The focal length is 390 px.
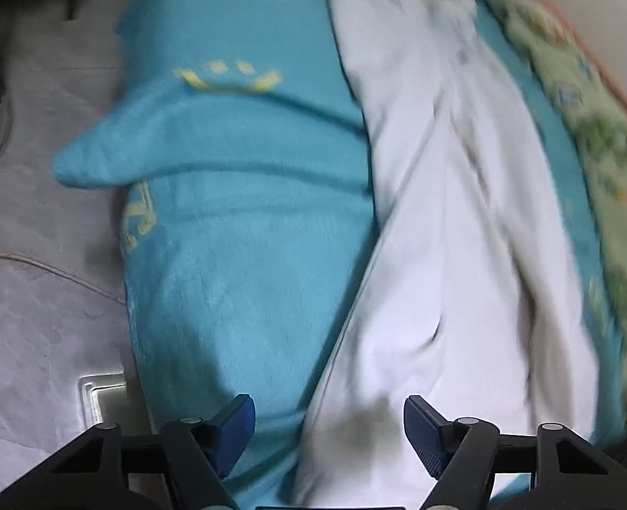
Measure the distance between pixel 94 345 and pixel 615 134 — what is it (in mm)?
1012

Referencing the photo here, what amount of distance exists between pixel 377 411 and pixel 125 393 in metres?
0.422

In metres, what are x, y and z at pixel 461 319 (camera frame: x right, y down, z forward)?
(0.101, 0.042, 0.245)

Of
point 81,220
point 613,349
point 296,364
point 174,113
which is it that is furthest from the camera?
point 81,220

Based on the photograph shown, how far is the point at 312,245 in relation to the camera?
8.73 inches

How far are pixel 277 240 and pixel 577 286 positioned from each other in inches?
10.64

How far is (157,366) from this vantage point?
0.195 m

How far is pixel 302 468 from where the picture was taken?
165mm

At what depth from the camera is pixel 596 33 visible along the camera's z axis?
814 millimetres

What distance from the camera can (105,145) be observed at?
228 mm

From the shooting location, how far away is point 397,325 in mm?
208

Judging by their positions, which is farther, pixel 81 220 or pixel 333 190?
pixel 81 220

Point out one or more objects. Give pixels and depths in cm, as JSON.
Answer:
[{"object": "sheet", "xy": [245, 239], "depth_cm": 21.2}]

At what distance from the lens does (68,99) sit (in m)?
0.586

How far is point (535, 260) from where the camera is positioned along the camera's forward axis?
0.271 metres

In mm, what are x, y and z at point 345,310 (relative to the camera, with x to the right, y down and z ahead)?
(18, 31, 214)

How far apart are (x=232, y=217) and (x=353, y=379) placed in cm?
11.1

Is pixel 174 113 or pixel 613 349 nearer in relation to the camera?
pixel 174 113
